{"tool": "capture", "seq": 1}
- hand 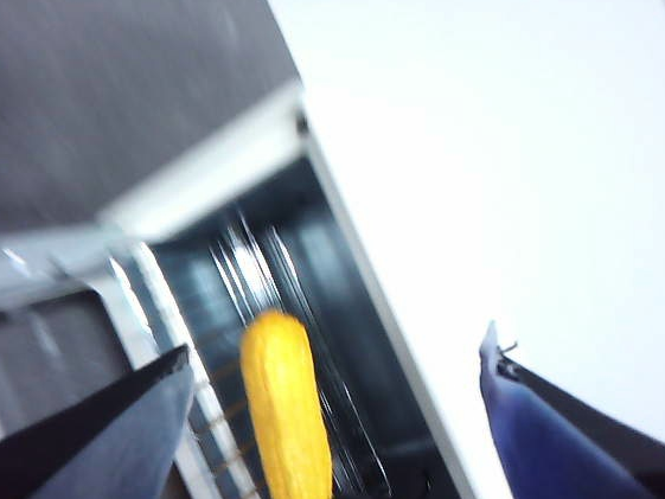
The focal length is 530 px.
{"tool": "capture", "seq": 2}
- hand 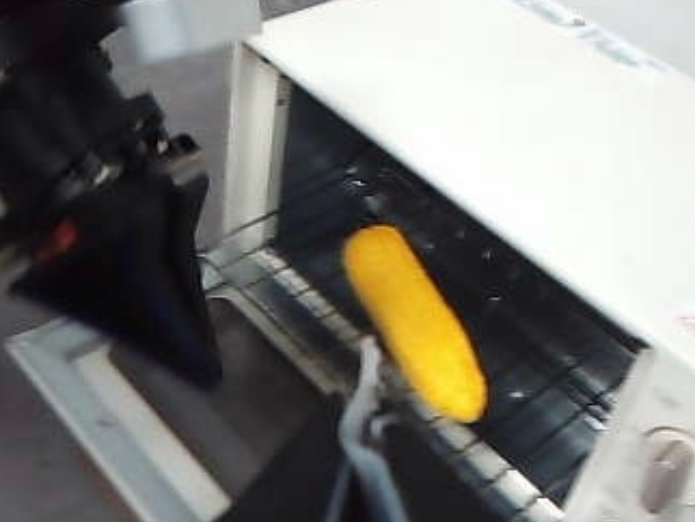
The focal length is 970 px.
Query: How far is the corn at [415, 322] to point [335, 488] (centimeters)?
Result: 42.1cm
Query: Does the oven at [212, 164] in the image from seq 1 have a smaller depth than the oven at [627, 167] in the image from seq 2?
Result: yes
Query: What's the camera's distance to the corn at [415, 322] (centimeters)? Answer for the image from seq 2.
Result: 52.2cm
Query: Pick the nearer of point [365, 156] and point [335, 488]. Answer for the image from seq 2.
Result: point [335, 488]
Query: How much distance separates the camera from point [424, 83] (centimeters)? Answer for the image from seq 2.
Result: 54.0cm
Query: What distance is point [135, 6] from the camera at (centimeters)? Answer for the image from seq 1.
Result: 54.0cm
